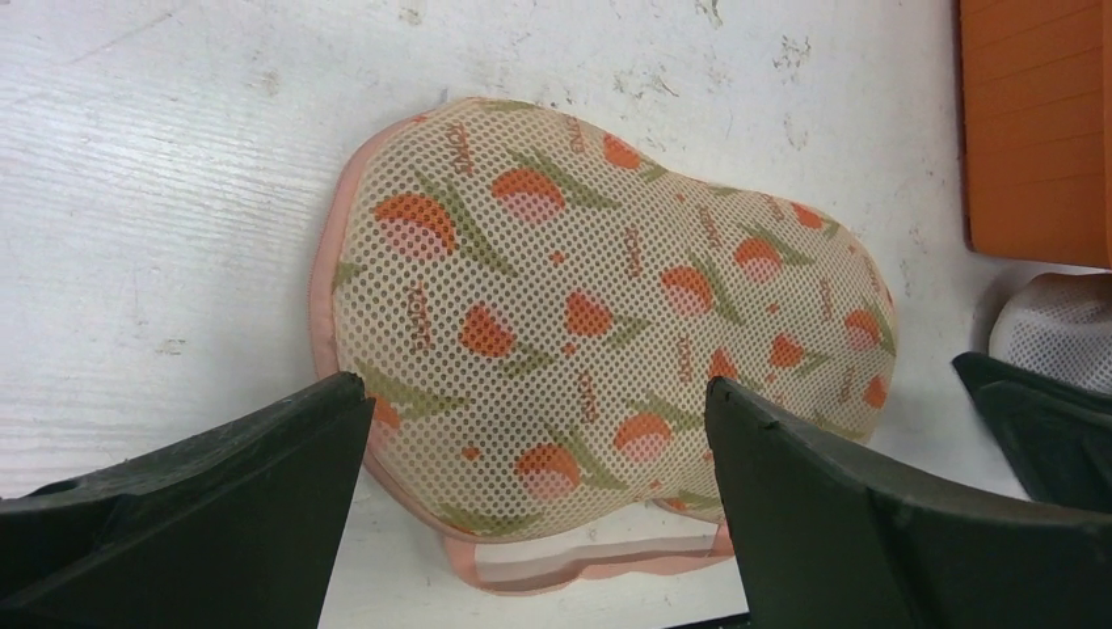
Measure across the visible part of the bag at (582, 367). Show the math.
Actual size ≈ 21.5 cm
Opposite edges: (497, 591), (660, 165)
Apparent size = √((660 - 497)² + (591 - 165)²) = 456 px
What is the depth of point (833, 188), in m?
0.37
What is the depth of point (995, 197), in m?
0.43
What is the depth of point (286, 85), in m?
0.21
